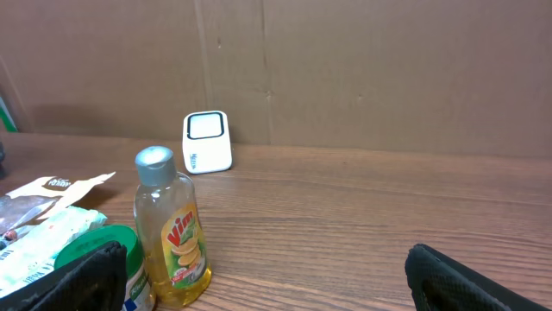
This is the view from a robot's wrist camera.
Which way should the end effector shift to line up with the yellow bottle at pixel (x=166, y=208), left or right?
left
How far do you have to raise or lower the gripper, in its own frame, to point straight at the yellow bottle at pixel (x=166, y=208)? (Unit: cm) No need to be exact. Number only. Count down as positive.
7
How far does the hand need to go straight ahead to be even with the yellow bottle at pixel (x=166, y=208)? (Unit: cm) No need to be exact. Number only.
13
